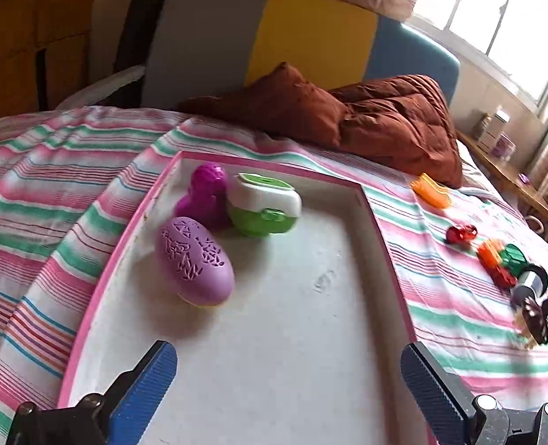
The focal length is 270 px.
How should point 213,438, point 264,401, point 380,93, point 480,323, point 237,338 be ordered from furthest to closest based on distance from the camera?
1. point 380,93
2. point 480,323
3. point 237,338
4. point 264,401
5. point 213,438

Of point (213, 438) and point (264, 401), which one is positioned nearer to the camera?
point (213, 438)

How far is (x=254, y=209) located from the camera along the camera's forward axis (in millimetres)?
181

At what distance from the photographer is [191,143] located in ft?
1.086

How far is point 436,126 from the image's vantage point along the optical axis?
47.8 cm

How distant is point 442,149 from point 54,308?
603 mm

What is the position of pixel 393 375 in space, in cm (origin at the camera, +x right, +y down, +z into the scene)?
(7.8, 9.8, 14.5)

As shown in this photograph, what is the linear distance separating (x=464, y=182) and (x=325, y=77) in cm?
55.4

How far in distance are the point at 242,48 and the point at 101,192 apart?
0.776 m

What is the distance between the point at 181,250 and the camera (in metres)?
0.160

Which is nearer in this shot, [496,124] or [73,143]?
[73,143]

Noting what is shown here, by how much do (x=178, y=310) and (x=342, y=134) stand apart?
0.342 metres

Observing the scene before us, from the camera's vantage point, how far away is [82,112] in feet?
1.234

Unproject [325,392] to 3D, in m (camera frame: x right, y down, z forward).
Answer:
(0.030, 0.098, 0.135)

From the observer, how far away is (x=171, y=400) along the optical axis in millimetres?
114

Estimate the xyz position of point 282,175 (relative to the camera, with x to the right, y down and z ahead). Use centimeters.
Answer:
(0.8, -4.7, 26.8)

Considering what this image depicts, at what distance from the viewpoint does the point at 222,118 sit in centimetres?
40.2

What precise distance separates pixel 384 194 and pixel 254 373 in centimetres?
29.2

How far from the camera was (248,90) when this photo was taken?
0.360m

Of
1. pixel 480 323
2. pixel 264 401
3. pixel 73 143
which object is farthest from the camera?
pixel 73 143

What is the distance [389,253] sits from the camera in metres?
0.196

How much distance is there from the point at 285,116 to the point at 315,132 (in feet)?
0.163
